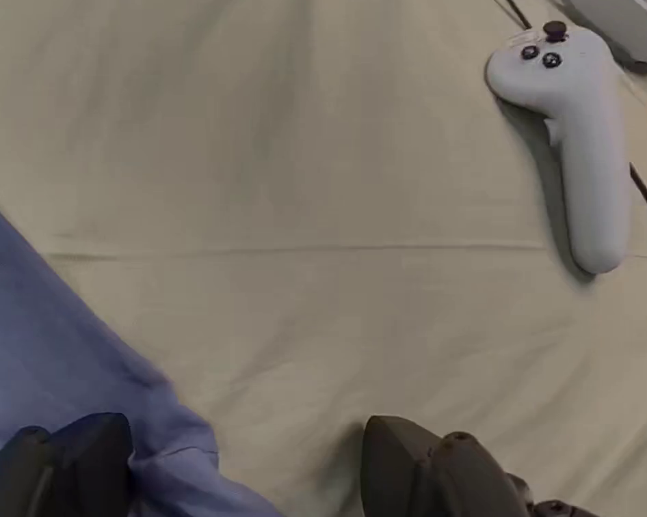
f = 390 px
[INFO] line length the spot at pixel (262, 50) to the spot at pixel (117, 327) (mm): 120
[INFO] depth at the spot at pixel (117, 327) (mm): 99
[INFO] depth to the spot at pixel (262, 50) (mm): 143
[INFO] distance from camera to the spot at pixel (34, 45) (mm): 119
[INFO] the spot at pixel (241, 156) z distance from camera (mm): 123
